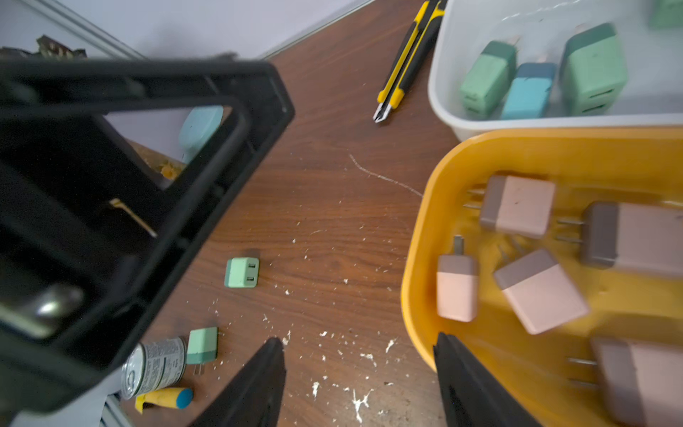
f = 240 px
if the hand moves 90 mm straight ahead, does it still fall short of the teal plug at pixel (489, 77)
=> yep
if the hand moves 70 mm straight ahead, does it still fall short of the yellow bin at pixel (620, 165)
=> yep
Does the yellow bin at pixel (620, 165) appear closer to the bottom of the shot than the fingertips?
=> nope
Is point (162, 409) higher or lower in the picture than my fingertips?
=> lower
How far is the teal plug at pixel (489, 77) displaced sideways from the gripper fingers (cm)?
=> right 12.0 cm
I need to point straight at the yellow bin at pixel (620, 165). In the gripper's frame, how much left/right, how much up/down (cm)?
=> right 17.5 cm, up 4.5 cm
